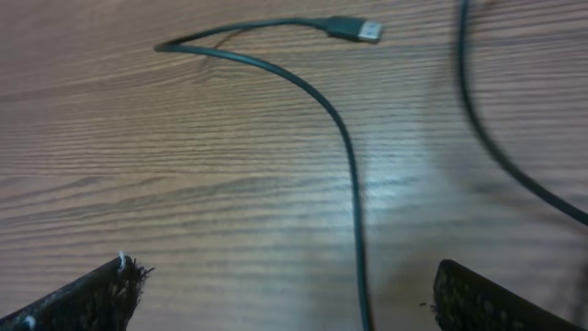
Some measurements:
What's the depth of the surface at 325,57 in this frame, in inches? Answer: 8.5 inches
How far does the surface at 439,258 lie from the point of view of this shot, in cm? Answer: 16.9 centimetres
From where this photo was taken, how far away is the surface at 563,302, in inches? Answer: 5.9 inches
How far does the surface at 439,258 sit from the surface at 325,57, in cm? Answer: 15.2 centimetres
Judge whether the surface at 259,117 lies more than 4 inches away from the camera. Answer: Yes
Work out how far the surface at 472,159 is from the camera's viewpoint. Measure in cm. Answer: 17.4 centimetres
